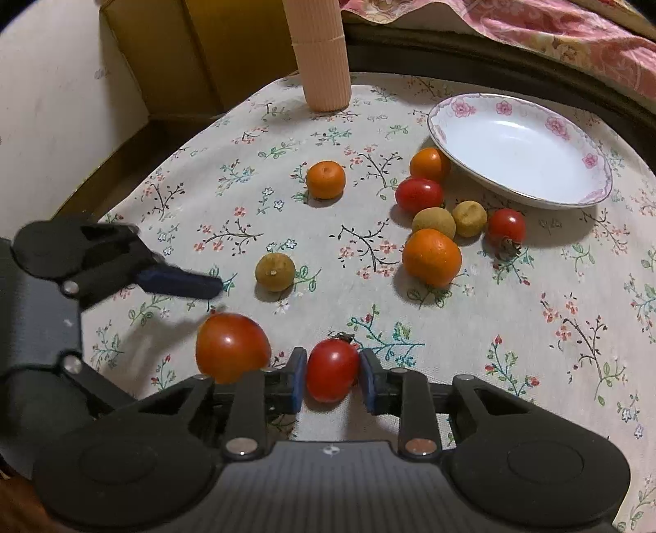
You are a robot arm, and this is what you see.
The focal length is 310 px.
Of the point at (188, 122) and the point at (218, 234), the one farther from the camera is the point at (188, 122).
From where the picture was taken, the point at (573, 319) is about 154 mm away.
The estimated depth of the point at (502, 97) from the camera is 253 mm.
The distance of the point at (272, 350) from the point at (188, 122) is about 867 mm.
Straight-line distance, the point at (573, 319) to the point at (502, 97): 254 mm.
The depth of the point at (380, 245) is 212 mm.
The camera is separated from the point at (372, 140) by 283 mm.
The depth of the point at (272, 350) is 183 mm.
